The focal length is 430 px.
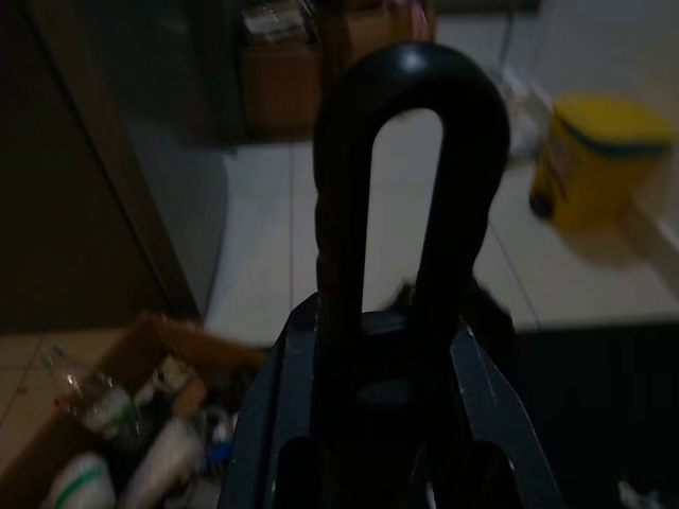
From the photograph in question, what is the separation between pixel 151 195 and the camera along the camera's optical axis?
1.980ft

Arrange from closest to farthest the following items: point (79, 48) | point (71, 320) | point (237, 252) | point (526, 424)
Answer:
1. point (526, 424)
2. point (79, 48)
3. point (71, 320)
4. point (237, 252)

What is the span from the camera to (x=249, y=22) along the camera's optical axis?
1.122 metres

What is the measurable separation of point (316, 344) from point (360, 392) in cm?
1.1

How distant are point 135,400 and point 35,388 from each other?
240 mm

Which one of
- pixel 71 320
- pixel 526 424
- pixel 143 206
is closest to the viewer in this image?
pixel 526 424

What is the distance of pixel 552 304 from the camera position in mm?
869

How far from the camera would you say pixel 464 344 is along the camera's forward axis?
74mm

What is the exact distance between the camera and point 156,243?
2.171 ft

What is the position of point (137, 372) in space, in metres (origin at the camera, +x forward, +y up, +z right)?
(0.651, -0.183, -0.316)

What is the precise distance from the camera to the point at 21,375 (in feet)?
2.483

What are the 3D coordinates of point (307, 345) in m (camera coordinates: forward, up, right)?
(0.073, -0.016, -0.006)

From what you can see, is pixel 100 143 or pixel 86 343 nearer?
pixel 100 143

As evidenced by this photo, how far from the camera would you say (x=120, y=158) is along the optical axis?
1.828ft

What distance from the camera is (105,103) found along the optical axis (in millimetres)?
504

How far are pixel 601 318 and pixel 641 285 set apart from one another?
14.9cm

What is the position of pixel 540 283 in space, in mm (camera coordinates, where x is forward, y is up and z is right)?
(907, -62, 431)

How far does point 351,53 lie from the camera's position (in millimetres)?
1228

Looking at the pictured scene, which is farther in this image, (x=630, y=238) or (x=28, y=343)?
(x=630, y=238)

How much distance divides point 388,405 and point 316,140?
0.150 ft

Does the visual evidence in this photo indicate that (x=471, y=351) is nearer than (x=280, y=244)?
Yes

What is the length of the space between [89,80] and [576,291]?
3.071 feet

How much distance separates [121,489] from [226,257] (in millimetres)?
510
